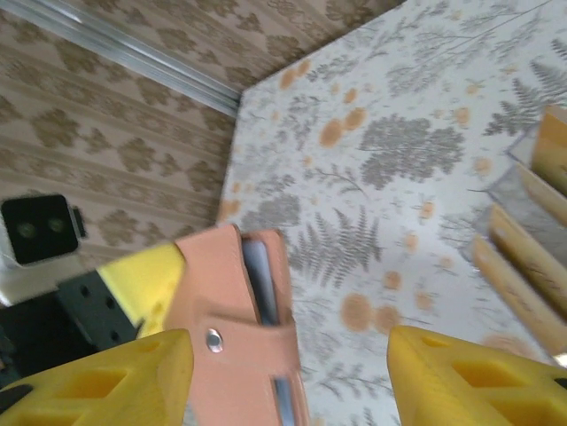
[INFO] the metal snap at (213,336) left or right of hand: Left
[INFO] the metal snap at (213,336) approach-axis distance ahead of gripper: 2.1 inches
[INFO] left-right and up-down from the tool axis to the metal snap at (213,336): Left 1.4 inches and down 2.0 inches
